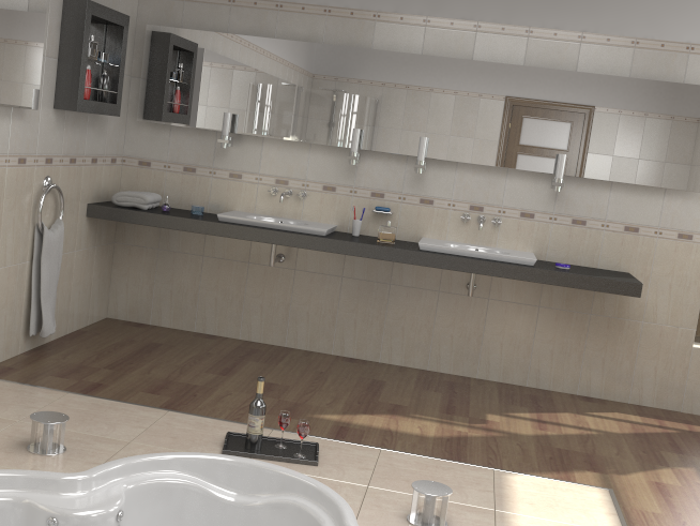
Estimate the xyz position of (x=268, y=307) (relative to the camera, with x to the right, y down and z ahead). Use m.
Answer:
(-0.52, 0.29, 6.03)

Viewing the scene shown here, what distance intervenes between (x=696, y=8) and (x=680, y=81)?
1.38ft

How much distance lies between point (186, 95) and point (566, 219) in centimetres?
244

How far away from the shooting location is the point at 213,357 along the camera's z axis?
5.52 metres

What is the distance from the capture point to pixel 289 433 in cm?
431

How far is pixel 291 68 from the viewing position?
5760mm

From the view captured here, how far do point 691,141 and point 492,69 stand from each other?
47.2 inches

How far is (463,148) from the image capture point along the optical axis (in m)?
5.67

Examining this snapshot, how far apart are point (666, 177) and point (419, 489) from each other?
2914 mm

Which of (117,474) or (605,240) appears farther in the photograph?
(605,240)

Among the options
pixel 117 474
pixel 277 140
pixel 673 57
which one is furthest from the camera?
pixel 277 140

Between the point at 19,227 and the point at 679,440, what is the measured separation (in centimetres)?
362

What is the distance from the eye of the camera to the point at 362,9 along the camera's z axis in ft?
18.9

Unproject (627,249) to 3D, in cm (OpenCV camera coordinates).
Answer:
(164, -8, 569)

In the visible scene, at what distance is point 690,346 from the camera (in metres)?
5.70

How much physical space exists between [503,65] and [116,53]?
2.26m

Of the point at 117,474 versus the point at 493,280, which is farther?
the point at 493,280

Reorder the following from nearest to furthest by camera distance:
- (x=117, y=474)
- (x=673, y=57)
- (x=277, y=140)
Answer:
(x=117, y=474), (x=673, y=57), (x=277, y=140)

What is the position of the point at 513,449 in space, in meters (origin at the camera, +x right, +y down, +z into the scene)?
(0.77, 0.88, 4.54)

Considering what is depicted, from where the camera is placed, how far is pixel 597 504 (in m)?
3.95

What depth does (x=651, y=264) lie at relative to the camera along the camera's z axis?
5.68 metres

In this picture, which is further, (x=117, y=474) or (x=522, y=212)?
(x=522, y=212)

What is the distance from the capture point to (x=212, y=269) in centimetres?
605
